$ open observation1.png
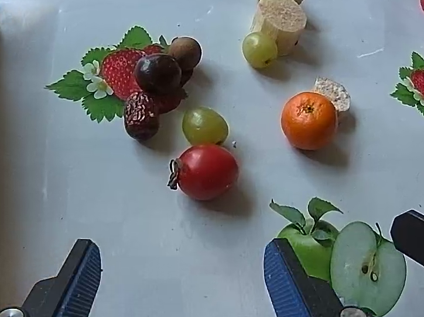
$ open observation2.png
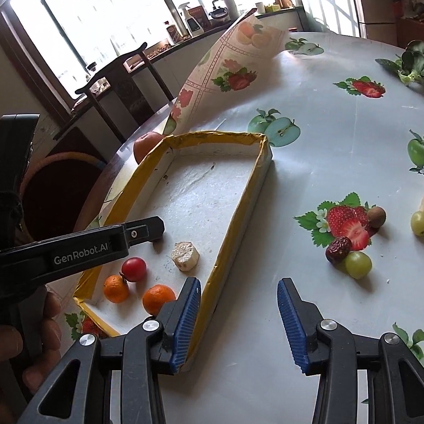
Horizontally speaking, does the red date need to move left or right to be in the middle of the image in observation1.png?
Right
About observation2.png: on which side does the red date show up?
Right
